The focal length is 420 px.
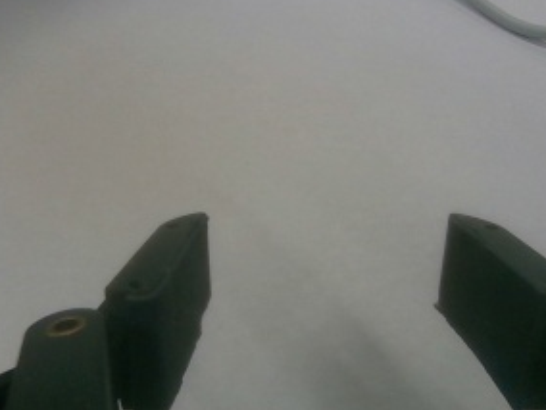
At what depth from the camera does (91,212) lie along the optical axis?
193 mm

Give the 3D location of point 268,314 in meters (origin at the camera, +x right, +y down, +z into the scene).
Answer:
(-0.002, 0.041, 0.157)

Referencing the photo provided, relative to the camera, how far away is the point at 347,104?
8.83 inches

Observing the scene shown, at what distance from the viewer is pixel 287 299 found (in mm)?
160

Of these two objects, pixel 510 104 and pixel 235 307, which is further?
pixel 510 104

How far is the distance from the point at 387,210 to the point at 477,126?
7.4 centimetres

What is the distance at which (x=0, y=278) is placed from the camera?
0.575 feet

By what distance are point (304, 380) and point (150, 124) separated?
152 millimetres

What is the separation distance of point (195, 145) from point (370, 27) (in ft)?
0.46

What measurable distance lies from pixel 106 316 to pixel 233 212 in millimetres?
119

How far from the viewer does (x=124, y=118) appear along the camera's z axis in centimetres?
22.9

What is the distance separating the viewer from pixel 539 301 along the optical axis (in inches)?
2.67

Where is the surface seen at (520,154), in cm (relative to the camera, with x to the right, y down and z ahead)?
(11.9, -2.4, 19.6)

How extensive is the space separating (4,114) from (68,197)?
81 mm

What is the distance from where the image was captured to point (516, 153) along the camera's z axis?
197 mm

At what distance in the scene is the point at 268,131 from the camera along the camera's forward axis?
0.709 feet

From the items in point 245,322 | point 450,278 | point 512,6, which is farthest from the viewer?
point 512,6

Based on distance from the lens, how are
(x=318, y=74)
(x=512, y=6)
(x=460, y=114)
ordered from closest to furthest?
1. (x=460, y=114)
2. (x=318, y=74)
3. (x=512, y=6)

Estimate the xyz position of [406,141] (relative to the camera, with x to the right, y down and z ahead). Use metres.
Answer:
(0.067, -0.032, 0.206)

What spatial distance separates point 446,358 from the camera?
14.2 cm

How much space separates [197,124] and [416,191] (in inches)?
4.58

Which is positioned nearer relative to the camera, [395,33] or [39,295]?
[39,295]

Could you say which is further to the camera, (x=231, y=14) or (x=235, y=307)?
(x=231, y=14)
